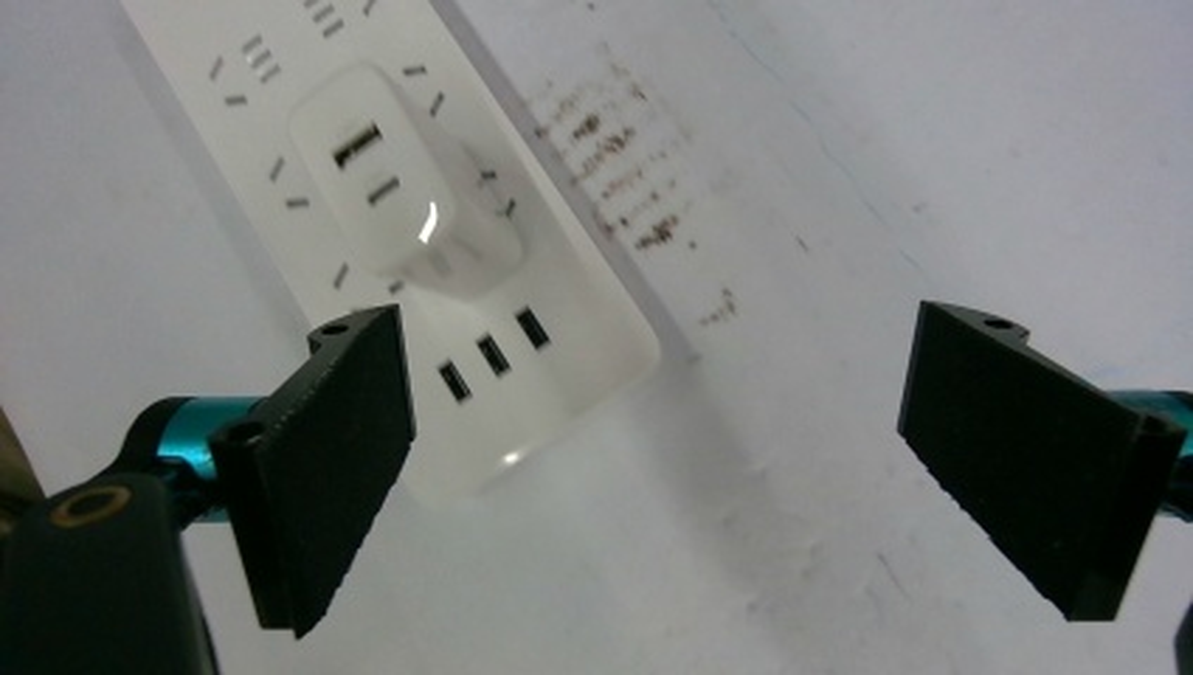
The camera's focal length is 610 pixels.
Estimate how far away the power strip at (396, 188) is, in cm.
19.0
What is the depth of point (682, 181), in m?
0.207
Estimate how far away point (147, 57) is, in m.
0.233
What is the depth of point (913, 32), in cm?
20.3
